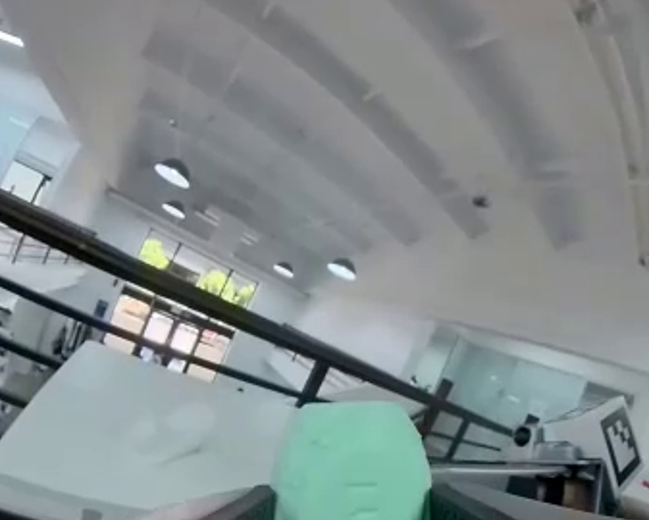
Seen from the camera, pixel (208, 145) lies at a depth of 526.6 centimetres.
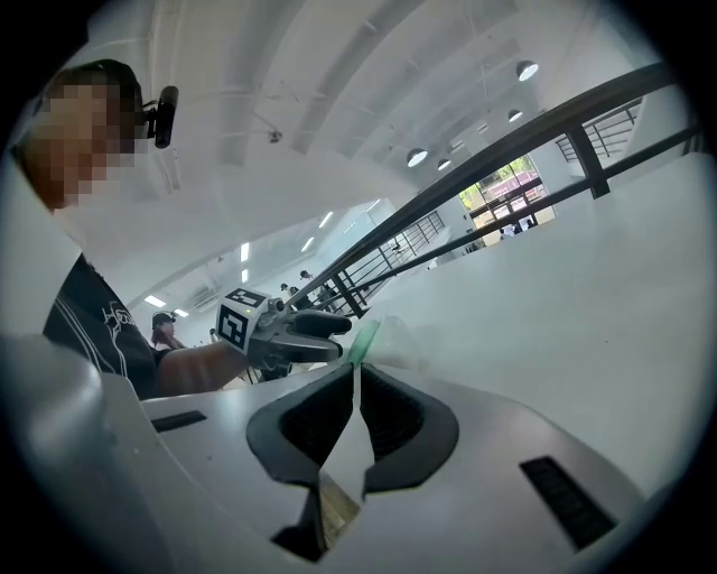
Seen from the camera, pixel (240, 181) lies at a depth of 222.6 centimetres.
